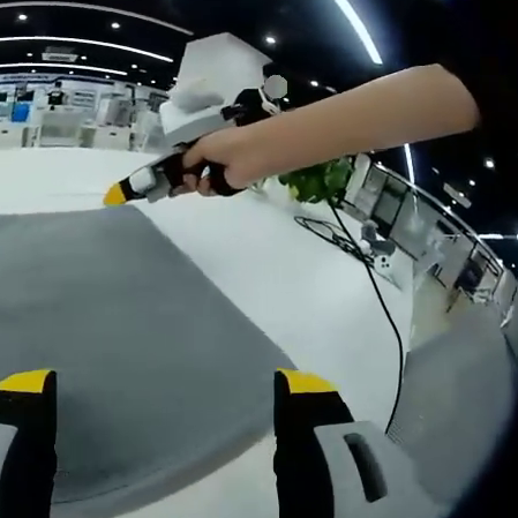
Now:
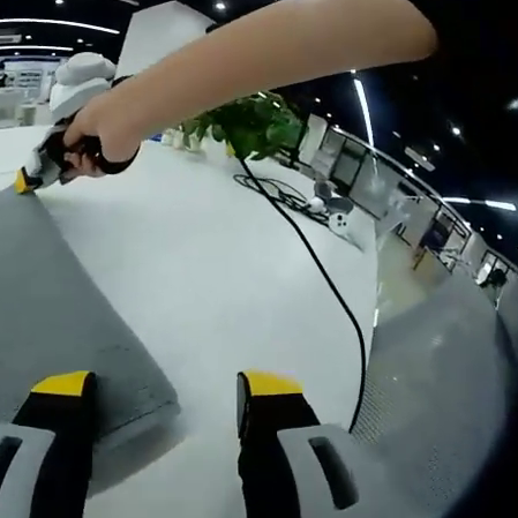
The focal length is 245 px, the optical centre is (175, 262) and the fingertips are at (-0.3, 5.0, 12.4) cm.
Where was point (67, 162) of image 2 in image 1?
[184, 181]
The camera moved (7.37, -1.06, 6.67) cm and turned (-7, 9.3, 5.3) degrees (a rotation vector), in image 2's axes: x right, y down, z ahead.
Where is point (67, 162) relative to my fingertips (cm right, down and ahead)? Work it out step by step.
Match in image 1: (184, 181)
Lens distortion: too large to triangulate
Estimated depth ~ 22.6 cm
Right of the camera ~ -11.4 cm
Down from the camera ~ -10.7 cm
From the fingertips = (right, down, depth) - fingertips = (-11.4, -10.7, 22.6) - (-0.3, 5.0, 12.4) = (-11.1, -15.7, 10.2) cm
Would the fingertips close on that exact spot? no
